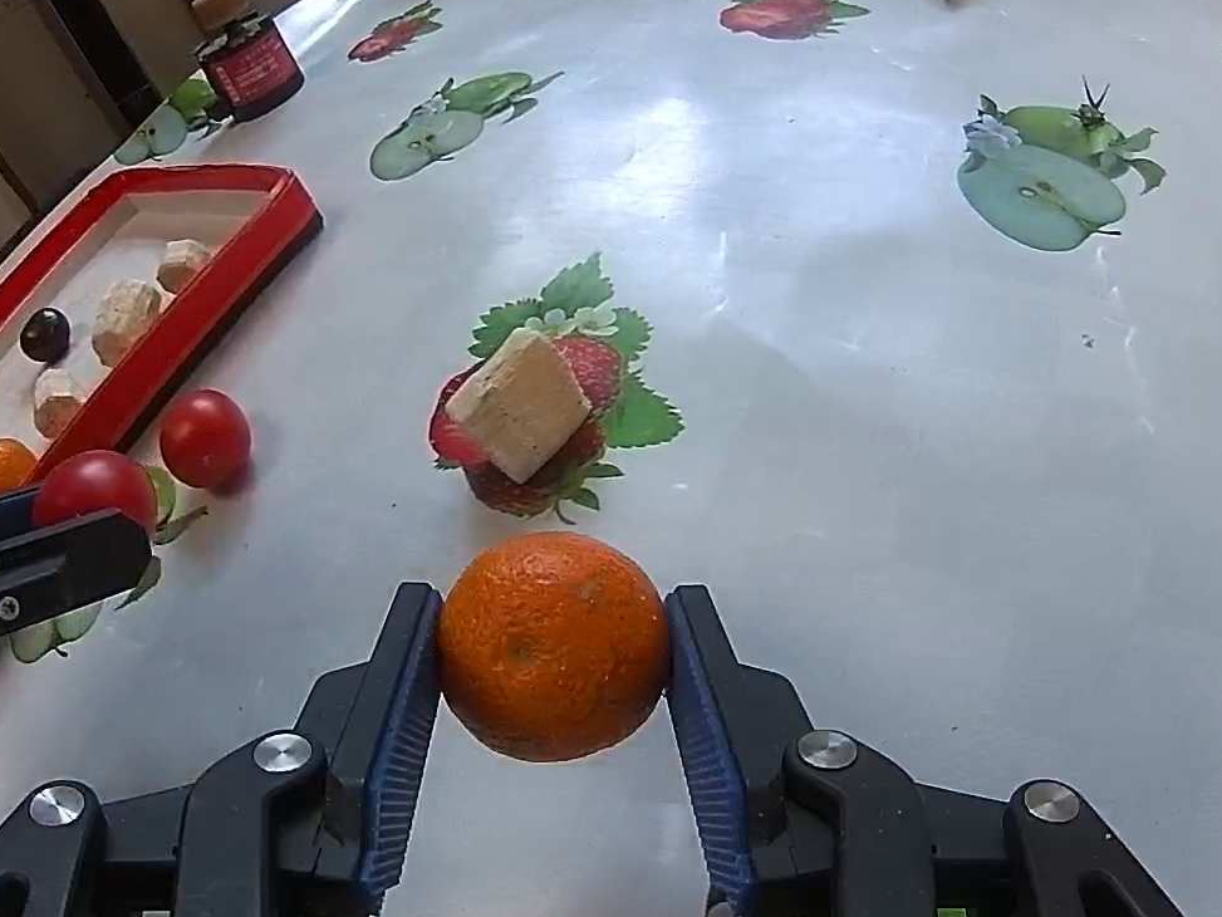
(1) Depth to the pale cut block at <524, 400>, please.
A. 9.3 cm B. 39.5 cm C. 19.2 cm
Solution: C
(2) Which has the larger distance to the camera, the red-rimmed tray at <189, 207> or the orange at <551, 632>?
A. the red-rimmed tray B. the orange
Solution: A
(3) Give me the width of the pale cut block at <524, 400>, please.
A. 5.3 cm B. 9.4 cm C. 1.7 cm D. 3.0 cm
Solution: D
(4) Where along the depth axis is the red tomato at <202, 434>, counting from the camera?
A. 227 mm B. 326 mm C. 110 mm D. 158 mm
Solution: A
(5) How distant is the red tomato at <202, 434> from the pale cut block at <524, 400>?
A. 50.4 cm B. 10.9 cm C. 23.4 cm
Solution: B
